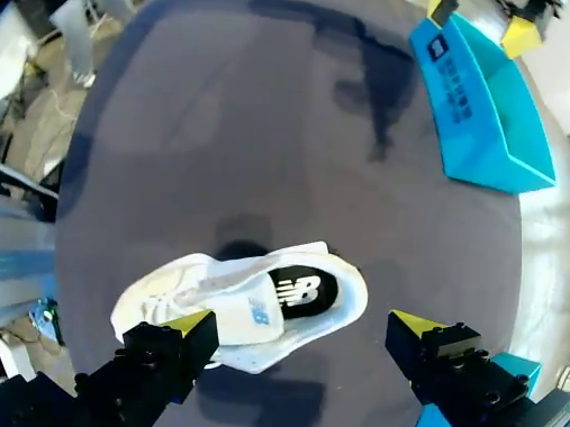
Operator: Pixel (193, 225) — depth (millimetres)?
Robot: The z-distance from the camera to pixel (193, 225) is 278 millimetres.
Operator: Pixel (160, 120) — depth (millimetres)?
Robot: The z-distance from the camera to pixel (160, 120) is 288 millimetres.
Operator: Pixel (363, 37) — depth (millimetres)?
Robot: The z-distance from the camera to pixel (363, 37) is 364 millimetres.
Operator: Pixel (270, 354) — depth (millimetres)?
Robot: The z-distance from the camera to pixel (270, 354) is 179 millimetres.
